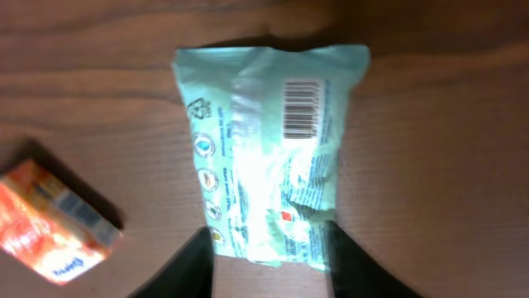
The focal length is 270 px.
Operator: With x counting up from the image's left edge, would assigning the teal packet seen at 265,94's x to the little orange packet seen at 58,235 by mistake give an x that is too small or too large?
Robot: too large
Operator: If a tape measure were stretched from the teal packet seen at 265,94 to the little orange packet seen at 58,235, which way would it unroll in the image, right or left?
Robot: left
